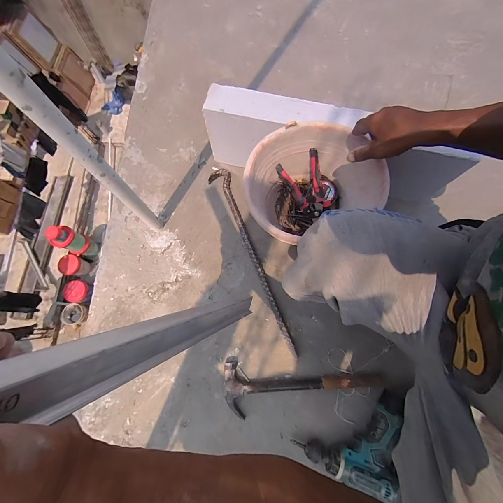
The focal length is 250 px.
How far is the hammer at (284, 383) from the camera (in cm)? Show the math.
Edges: (223, 365), (384, 386)
Real size across the line of sight ≈ 36.1 cm
Apparent size = √((384 - 223)² + (386 - 365)²) = 162 px
Depth = focal length × real size / apparent size = 250 × 36.1 / 162 = 55.7 cm
